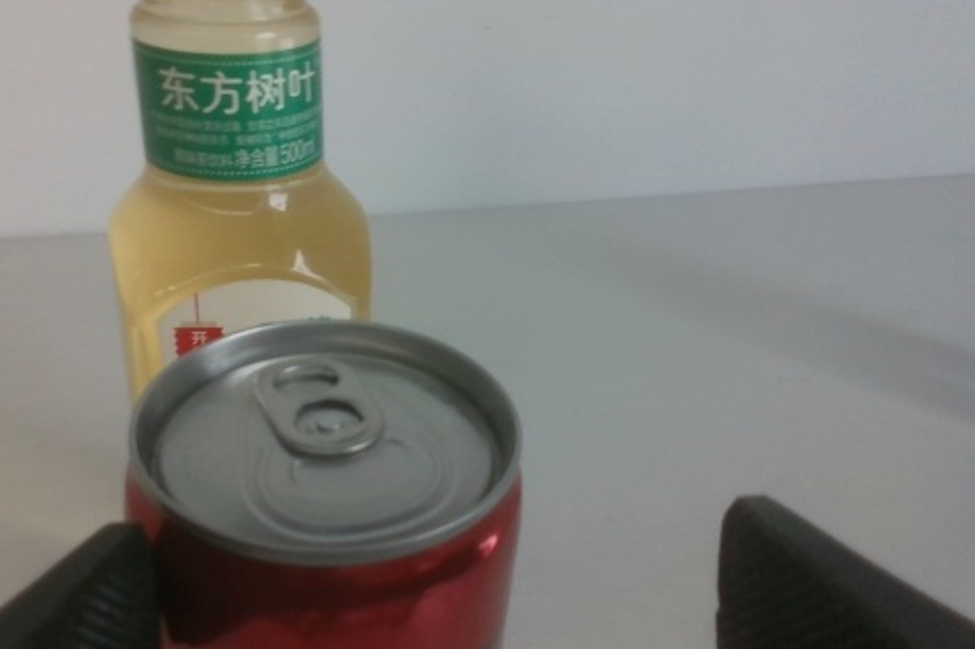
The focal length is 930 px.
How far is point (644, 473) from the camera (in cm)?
35.4
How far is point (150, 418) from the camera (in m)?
0.129
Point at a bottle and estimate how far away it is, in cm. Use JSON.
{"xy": [238, 226], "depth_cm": 19.9}
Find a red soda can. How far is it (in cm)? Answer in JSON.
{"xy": [324, 492], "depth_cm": 12.0}
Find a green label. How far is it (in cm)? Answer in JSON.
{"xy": [230, 105], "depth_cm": 19.0}
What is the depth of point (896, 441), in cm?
38.2
